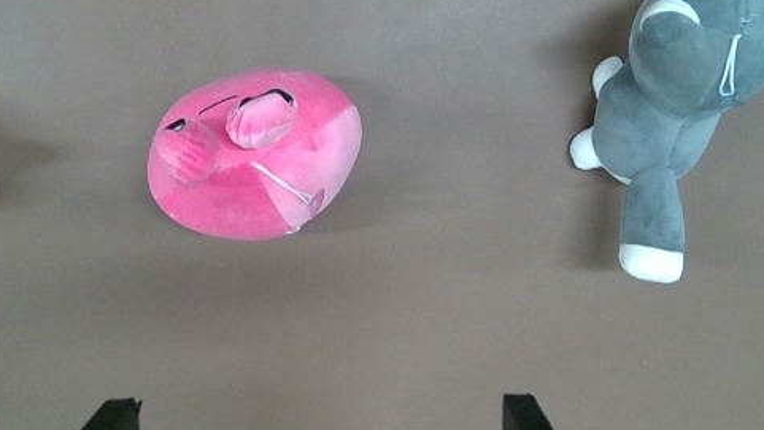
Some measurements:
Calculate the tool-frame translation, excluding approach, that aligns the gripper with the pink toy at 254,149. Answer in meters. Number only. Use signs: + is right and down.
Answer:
-0.07, -0.05
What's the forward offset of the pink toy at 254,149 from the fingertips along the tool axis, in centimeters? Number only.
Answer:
31
